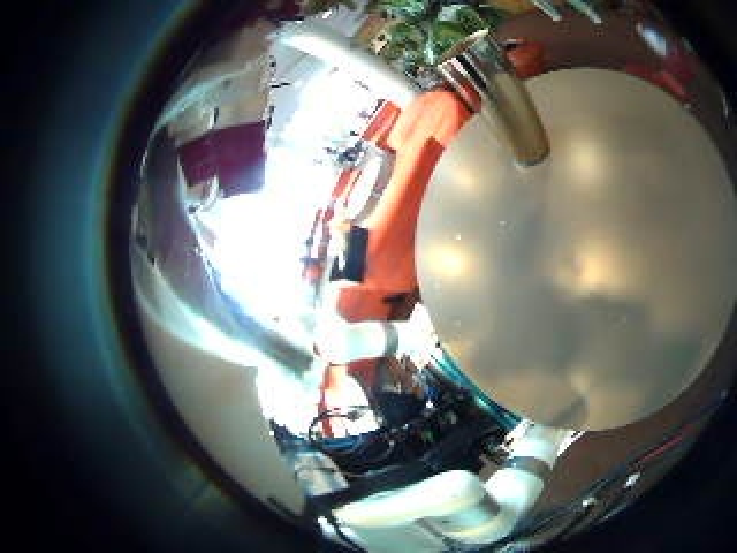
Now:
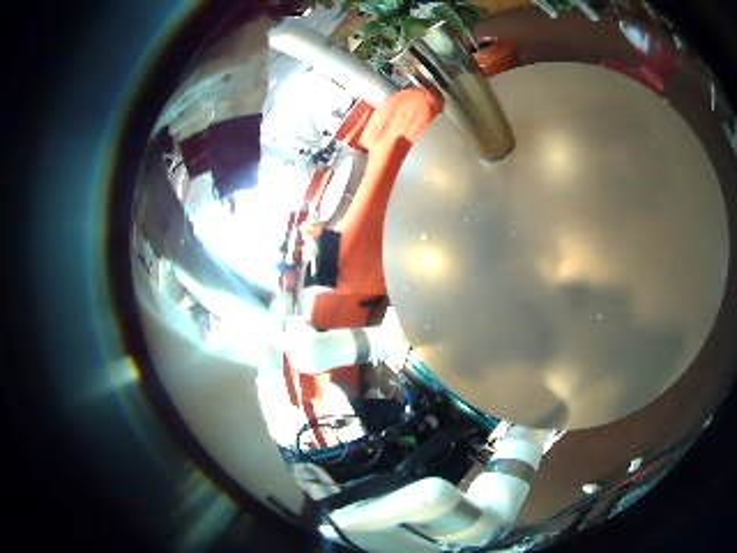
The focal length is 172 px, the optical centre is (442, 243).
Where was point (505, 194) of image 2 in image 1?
[538, 200]
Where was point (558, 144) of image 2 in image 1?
[589, 150]
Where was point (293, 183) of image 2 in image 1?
[320, 181]
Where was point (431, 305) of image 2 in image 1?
[462, 304]
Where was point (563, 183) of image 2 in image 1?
[592, 191]
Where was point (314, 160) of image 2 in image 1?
[341, 159]
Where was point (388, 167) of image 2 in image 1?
[417, 168]
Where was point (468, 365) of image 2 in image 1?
[495, 363]
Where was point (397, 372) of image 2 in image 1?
[420, 367]
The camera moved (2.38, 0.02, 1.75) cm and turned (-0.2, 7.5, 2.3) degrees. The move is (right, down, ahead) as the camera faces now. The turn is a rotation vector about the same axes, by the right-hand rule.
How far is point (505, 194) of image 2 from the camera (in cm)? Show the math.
Same point in image 1: (538, 200)
Lens distortion: too large to triangulate
Depth by eye ≈ 31.8 cm
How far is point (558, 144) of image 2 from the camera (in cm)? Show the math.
Same point in image 1: (589, 150)
Lens distortion: too large to triangulate
Depth by eye ≈ 26.9 cm
